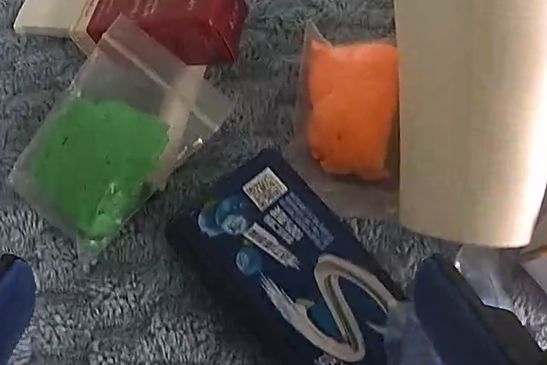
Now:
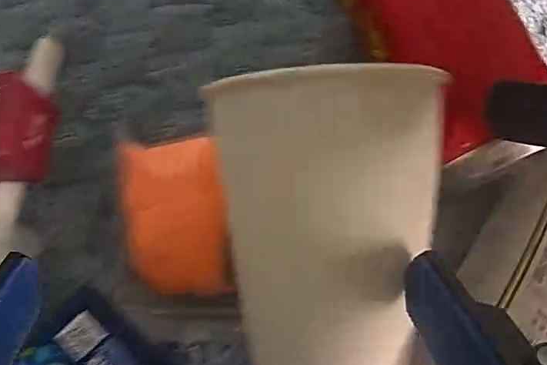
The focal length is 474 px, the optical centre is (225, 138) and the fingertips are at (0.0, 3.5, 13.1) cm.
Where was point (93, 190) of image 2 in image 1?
[270, 85]
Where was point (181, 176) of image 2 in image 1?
[358, 66]
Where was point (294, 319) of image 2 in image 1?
[451, 177]
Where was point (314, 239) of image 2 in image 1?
[471, 110]
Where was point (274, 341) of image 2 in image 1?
[433, 196]
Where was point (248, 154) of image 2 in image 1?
[422, 34]
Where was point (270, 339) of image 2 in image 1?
[430, 194]
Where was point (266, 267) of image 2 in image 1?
[431, 130]
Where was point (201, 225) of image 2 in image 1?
[371, 109]
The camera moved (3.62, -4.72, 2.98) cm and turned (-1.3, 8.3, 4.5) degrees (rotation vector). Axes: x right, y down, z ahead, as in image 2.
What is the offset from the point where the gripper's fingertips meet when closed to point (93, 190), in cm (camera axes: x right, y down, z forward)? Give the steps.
Match in image 1: (270, 85)
Lens distortion: small
Without the rotation = (270, 85) rotated by (1.3, -8.3, -4.5) degrees = (197, 74)
Parallax in y = 74 - 190 = -116 px
Pixels from centre = 74 - 138 = -64 px
Depth = (focal length * move down - pixels from centre * move ahead) / parallax = (474 * (-4.72) - (-64) * 2.98) / (-116) = (-2237.28 - (-190.72)) / (-116) = -2046.56 / (-116) = 17.6 cm
Right of the camera ≈ -5.1 cm
Down from the camera ≈ 2.0 cm
From the fingertips = (right, down, depth) - fingertips = (-5.1, 2.0, 17.6) - (0.0, 3.5, 13.1) = (-5.1, -1.5, 4.5) cm
Between the fingers? no
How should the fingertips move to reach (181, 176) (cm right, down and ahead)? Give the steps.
Match in image 1: (358, 66)
Lens distortion: small
Without the rotation = (358, 66) rotated by (1.3, -8.3, -4.5) degrees = (281, 50)
Parallax in y = 50 - 176 = -126 px
Pixels from centre = 50 - 138 = -88 px
Depth = (focal length * move down - pixels from centre * move ahead) / parallax = (474 * (-4.72) - (-88) * 2.98) / (-126) = (-2237.28 - (-262.24)) / (-126) = -1975.04 / (-126) = 15.7 cm
Right of the camera = (x - centre x) * depth / focal length = (181 - 225) * 15.7 / 474 = -1.5 cm
Down from the camera = (y - centre y) * depth / focal length = (176 - 138) * 15.7 / 474 = 1.3 cm
From the fingertips = (right, down, depth) - fingertips = (-1.5, 1.3, 15.7) - (0.0, 3.5, 13.1) = (-1.5, -2.2, 2.6) cm
Between the fingers? no
